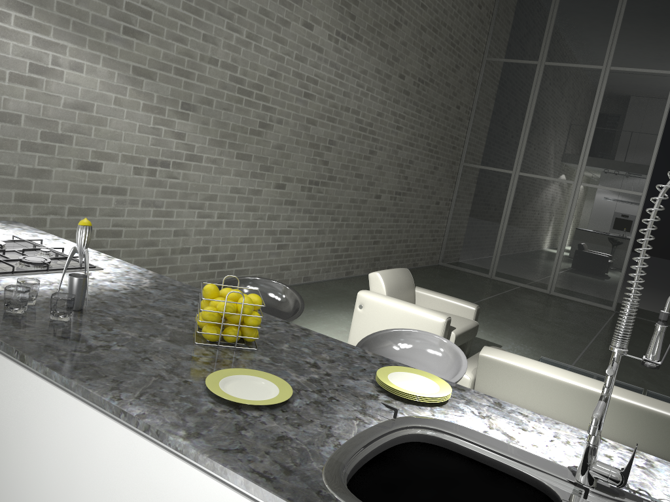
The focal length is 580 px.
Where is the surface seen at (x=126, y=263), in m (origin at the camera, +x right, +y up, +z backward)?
(-0.90, -0.06, -2.52)

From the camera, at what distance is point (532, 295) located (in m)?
9.94

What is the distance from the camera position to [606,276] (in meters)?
9.90

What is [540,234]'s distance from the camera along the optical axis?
10.4 metres

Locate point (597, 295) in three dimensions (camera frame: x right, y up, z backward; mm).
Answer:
(4510, -771, -9986)

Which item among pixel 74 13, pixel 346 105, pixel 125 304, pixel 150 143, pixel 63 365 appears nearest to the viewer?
pixel 63 365

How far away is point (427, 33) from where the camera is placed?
8.68 metres

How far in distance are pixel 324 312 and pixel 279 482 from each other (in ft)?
16.9

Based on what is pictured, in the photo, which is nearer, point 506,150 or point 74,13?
point 74,13

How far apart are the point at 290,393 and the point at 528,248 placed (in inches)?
386

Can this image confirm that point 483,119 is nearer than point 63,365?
No

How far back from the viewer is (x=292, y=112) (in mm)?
6363

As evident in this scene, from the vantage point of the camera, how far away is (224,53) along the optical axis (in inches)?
209

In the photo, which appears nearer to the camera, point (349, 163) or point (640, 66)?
point (349, 163)

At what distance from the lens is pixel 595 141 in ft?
32.6

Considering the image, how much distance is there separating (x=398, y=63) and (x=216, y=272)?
4.17 meters

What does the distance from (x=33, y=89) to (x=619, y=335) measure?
3959 mm

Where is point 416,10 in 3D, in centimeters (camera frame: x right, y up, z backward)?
(115, 341, -822)

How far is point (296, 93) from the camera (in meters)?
6.34

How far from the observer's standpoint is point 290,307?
2859 millimetres

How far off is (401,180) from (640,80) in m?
4.35

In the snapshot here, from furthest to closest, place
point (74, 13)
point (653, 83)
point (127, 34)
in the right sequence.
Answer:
point (653, 83)
point (127, 34)
point (74, 13)

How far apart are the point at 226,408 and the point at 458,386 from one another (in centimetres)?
76
